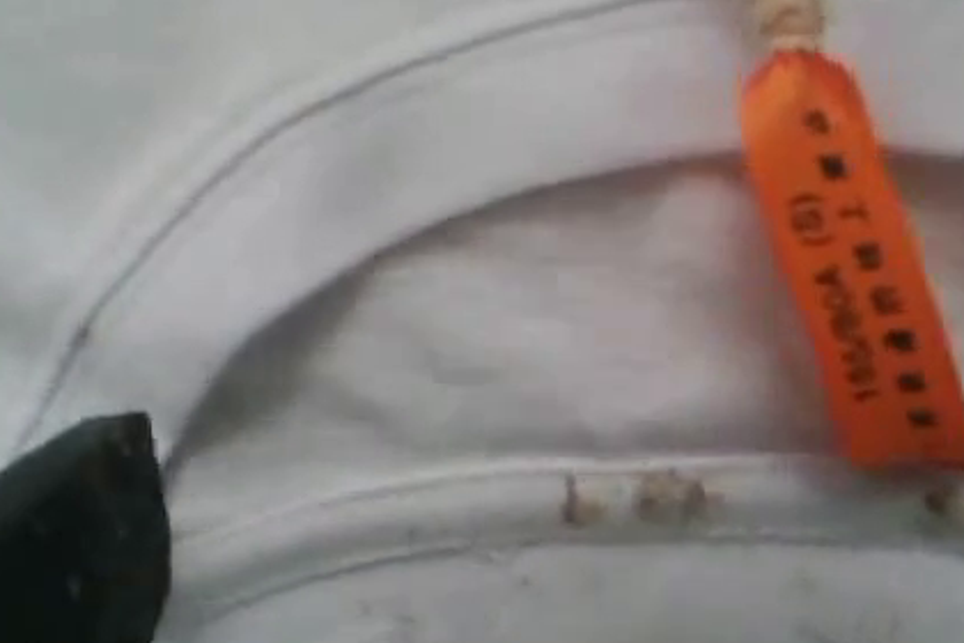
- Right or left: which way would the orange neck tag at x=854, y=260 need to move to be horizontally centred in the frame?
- Left
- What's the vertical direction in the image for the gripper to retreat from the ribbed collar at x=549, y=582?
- Up
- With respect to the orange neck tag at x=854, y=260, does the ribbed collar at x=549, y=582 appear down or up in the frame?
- Down
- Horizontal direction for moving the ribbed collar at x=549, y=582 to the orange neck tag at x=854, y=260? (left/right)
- Right
